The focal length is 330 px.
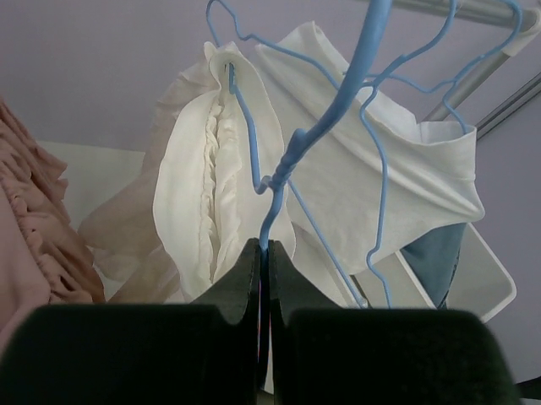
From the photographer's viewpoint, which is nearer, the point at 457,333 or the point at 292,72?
the point at 457,333

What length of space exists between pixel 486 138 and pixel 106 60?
885mm

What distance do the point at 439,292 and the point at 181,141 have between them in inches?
21.18

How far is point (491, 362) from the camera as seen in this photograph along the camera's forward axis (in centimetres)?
3.1

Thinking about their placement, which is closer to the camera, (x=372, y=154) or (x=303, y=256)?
(x=372, y=154)

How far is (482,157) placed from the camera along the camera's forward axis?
859 millimetres

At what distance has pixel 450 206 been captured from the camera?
456mm

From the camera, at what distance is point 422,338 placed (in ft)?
0.105

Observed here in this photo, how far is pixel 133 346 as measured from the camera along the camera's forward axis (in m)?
0.031

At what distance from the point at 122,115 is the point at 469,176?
568 mm

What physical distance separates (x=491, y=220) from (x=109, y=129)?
0.912 meters

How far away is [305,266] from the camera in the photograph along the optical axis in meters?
0.693

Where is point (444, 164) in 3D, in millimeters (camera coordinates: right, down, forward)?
(209, -49, 397)

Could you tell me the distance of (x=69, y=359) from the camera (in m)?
0.031

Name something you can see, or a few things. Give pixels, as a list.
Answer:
- blue hanger (279, 173)

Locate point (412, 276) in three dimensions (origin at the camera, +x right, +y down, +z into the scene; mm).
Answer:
(244, 122, 567)

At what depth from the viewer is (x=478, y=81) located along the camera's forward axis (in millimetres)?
399

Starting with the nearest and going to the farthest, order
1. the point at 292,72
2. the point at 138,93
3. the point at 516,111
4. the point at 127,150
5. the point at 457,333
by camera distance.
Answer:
the point at 457,333 → the point at 292,72 → the point at 138,93 → the point at 127,150 → the point at 516,111
